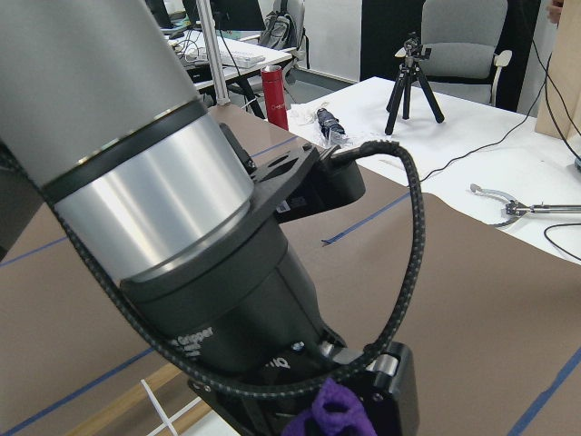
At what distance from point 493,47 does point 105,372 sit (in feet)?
7.438

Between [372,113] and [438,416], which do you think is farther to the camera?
[372,113]

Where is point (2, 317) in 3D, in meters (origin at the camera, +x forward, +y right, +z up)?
(0.723, -0.501, -0.174)

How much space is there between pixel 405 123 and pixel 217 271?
1.312 m

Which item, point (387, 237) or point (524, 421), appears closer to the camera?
point (524, 421)

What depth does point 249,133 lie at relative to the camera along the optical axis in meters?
1.212

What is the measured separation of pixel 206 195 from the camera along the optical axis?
0.168 m

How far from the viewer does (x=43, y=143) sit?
151 millimetres

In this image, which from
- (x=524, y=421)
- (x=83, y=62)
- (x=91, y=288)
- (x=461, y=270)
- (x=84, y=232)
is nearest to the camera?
(x=83, y=62)

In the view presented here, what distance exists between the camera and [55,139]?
150 mm

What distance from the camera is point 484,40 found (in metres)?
2.135

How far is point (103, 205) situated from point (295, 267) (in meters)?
0.087

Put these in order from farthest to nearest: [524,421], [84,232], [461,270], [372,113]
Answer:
[372,113], [461,270], [524,421], [84,232]

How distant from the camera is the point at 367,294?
665 millimetres

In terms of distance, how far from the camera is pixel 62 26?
14.2cm

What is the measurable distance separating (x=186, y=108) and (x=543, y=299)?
2.070 feet

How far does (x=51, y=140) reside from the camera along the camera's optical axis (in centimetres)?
15.0

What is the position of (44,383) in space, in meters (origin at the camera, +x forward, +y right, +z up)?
(0.603, -0.357, -0.241)

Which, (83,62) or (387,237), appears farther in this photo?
(387,237)

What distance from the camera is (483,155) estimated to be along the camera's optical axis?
1162 mm

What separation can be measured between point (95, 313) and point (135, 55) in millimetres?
650

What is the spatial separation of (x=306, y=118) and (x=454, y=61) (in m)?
1.233

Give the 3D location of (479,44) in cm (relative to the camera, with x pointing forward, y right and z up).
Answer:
(215.3, 96.6, 88.2)
